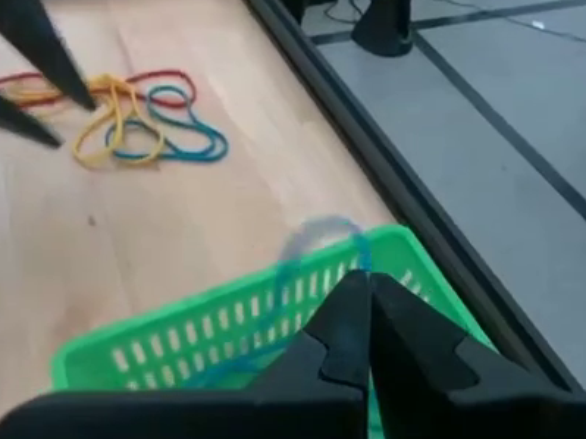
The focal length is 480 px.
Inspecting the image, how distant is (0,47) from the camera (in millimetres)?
369

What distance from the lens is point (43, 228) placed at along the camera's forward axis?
0.897 feet

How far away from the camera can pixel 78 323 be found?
241mm

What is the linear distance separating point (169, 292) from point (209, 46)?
22.8 centimetres

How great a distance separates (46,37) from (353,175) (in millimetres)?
187

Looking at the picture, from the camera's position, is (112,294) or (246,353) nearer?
(246,353)

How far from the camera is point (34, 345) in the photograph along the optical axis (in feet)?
0.765

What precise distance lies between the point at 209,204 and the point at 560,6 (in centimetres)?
278.9

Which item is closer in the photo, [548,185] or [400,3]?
[548,185]

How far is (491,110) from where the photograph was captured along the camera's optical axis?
177.7 centimetres

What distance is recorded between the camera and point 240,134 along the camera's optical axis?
13.09 inches

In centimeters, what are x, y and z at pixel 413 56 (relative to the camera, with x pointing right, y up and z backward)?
(51.0, 68.9, -196.5)

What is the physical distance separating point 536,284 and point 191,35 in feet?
4.022

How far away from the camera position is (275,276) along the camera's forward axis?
0.662 ft

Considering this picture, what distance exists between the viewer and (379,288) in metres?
0.094

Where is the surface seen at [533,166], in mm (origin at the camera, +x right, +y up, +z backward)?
(840, 184, -1598)

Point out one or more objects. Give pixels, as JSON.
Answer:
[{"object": "blue rubber band", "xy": [322, 242]}]

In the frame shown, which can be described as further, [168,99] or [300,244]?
[168,99]
